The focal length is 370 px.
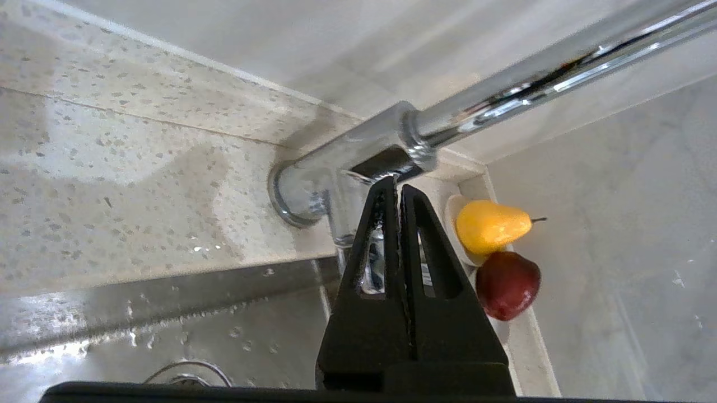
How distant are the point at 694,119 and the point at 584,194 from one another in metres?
0.140

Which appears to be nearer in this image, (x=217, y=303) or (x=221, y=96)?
(x=221, y=96)

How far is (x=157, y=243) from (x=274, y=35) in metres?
0.134

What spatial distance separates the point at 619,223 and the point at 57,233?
569 mm

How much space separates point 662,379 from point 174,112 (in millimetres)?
594

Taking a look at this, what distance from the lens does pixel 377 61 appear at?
251mm

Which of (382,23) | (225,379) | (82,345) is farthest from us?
(225,379)

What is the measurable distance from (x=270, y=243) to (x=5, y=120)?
6.04 inches

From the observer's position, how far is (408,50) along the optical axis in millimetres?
250

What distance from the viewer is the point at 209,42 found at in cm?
19.8

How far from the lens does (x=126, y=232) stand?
7.45 inches

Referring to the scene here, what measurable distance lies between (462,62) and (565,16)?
0.075m

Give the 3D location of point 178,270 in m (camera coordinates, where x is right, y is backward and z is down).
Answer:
(-0.102, -0.205, 0.035)

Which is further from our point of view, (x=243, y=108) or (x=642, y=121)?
(x=642, y=121)

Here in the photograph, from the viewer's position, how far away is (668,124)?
1.417 feet

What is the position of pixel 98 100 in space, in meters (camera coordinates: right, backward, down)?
(-0.141, -0.195, -0.058)

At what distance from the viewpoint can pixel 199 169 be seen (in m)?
0.238

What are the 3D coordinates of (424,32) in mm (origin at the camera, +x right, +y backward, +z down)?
(42, -237, -115)

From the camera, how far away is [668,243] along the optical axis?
44.1 cm

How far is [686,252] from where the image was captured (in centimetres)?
43.1

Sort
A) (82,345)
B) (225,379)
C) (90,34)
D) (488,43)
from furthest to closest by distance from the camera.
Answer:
(225,379) → (82,345) → (488,43) → (90,34)

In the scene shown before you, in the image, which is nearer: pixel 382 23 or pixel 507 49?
pixel 382 23

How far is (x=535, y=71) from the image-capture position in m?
0.187
